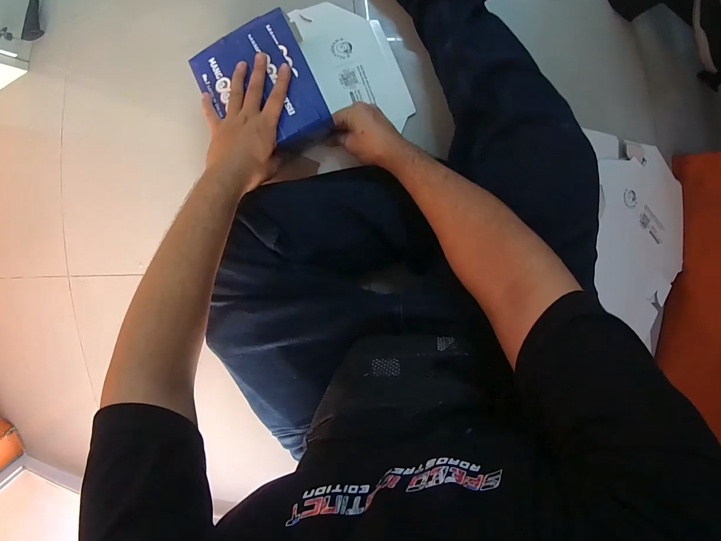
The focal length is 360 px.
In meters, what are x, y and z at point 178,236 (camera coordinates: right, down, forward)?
(-0.172, -0.033, 0.307)

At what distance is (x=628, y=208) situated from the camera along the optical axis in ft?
1.656

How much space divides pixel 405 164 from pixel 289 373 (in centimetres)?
27.9

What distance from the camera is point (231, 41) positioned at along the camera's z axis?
0.379 metres

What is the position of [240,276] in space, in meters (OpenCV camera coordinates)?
(-0.138, 0.007, 0.394)

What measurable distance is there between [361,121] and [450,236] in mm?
197

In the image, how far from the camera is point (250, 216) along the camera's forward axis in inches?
15.78

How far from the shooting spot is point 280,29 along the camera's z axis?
375mm

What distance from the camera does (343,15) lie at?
18.31 inches

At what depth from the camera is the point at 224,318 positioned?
39.9cm

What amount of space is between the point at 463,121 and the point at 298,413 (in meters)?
0.411

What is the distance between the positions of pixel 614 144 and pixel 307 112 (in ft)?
1.784

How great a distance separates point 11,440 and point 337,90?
146.0 cm

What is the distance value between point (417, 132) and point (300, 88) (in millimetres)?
195

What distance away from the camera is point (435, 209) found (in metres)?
0.370

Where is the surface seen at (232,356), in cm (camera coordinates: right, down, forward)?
(-15.4, 10.6, 40.7)

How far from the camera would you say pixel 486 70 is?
374 mm

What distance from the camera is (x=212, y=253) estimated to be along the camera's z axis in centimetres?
31.9
